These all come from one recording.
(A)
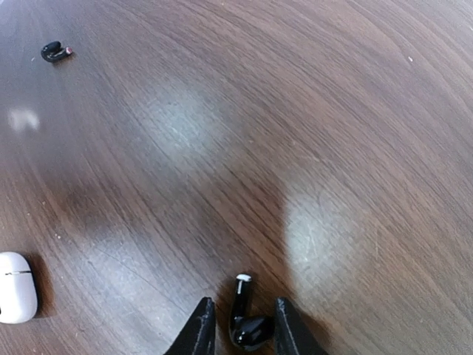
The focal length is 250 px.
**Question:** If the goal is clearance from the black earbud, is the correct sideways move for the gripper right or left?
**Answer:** Right.

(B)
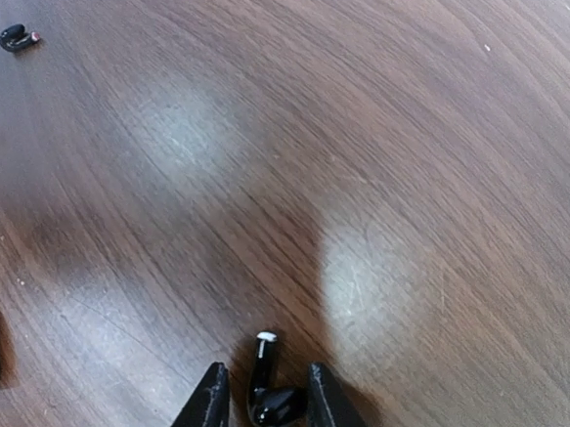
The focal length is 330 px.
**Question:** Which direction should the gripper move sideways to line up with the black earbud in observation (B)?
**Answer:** Left.

